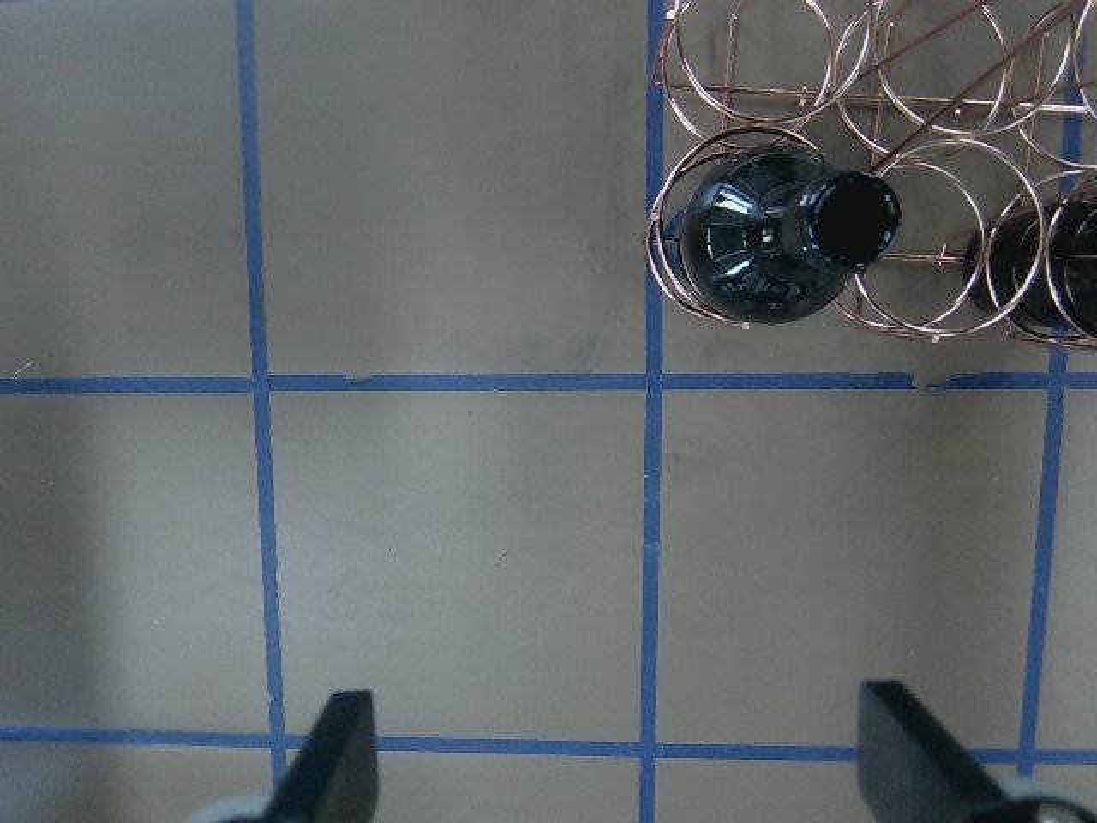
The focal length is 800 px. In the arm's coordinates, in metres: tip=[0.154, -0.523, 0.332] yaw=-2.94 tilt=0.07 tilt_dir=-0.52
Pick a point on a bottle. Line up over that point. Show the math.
Bottle: pixel (782, 223)
Spot straight below the gripper: (603, 469)
Offset right in the picture ≈ 0.059 m
Offset up in the picture ≈ 0.112 m
Picture right, in the arm's axes = (cos(yaw), sin(yaw)) = (cos(-2.94), sin(-2.94)) = (-0.980, -0.200)
Picture up, in the arm's axes = (-sin(yaw), cos(yaw)) = (0.200, -0.980)
Move = offset right · picture right + offset up · picture up = 0.059 · (-0.980, -0.200) + 0.112 · (0.200, -0.980) = (-0.035, -0.122) m
Goal = tip + move = (0.154, -0.523) + (-0.035, -0.122) = (0.119, -0.645) m
Length of the move = √((-0.035)² + (-0.122)²) = 0.127 m
Lined up before the move (within 0.02 m)? 0.127 ≥ 0.02, so no
